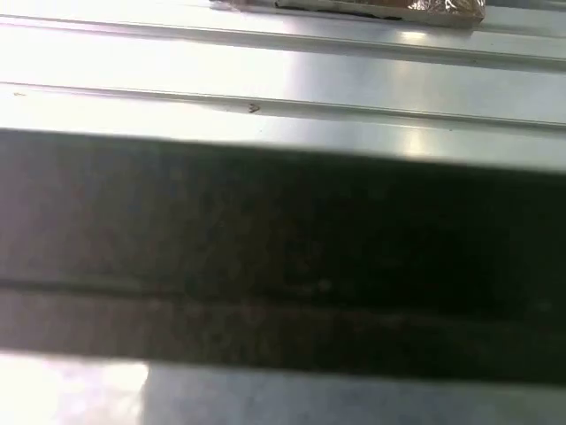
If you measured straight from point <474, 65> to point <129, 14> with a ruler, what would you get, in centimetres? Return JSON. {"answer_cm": 20.5}
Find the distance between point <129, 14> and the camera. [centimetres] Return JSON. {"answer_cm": 20.3}
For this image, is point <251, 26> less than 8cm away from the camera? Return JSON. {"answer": false}
